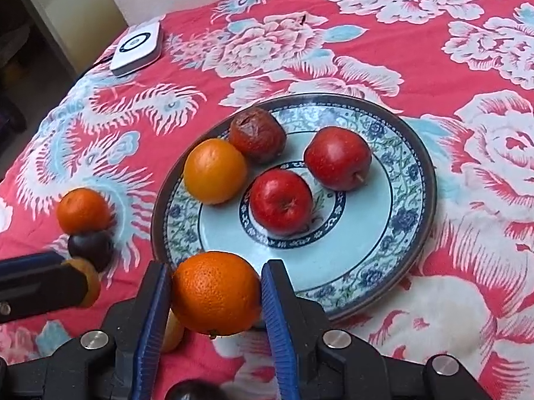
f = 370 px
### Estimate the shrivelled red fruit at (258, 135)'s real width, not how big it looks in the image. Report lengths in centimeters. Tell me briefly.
About 3.3 cm across.

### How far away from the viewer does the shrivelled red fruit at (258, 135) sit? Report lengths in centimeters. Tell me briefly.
It's roughly 19.5 cm from the lens.

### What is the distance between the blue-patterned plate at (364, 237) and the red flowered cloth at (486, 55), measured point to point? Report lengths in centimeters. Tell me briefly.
About 18.5 cm.

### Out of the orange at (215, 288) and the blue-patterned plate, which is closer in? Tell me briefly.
The orange, by the look of it.

